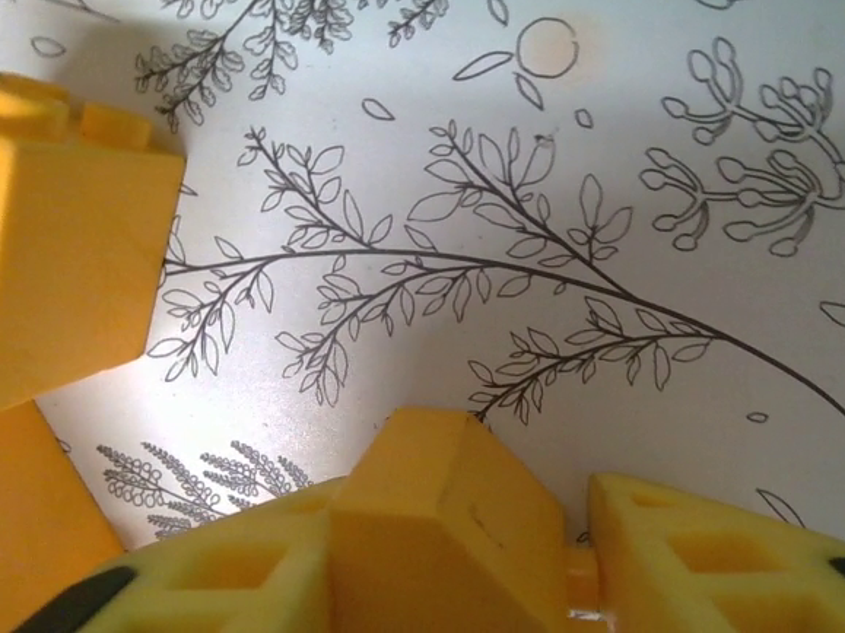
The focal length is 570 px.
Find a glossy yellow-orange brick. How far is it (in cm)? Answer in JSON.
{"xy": [89, 194], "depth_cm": 8.0}
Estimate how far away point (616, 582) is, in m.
0.076
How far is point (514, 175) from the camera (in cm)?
8.8
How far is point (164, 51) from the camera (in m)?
0.095
